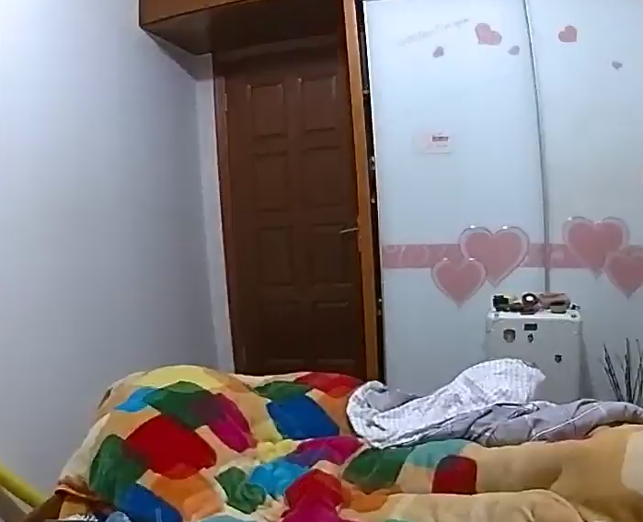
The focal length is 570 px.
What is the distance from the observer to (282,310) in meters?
3.210

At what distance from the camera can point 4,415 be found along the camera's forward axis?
5.260ft

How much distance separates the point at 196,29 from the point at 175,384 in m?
2.168

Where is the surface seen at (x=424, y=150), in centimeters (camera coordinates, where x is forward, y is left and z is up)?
(237.2, -43.2, 48.0)

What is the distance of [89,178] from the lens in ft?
7.254

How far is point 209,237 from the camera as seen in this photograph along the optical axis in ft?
10.775

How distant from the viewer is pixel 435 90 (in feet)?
7.671

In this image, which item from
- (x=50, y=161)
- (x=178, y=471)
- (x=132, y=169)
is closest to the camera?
(x=178, y=471)

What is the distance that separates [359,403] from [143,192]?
5.751ft

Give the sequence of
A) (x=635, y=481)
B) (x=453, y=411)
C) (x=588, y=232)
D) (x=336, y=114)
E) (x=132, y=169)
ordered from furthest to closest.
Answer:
(x=336, y=114), (x=132, y=169), (x=588, y=232), (x=453, y=411), (x=635, y=481)

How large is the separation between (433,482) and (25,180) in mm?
1677

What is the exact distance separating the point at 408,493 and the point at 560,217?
1646 mm

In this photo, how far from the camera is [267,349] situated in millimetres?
3253

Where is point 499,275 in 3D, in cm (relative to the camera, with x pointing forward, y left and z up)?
(231.7, -74.2, -4.4)

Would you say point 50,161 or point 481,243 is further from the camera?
point 481,243

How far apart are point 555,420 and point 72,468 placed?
978 millimetres

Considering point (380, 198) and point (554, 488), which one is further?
point (380, 198)

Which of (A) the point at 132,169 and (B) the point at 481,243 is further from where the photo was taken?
(A) the point at 132,169

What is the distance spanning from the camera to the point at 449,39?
7.563 feet

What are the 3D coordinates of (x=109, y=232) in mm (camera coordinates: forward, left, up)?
(2336, 902, 148)

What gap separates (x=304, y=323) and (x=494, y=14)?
191.7 cm

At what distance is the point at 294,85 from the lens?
310.8 cm

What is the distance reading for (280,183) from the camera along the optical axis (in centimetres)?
316.4
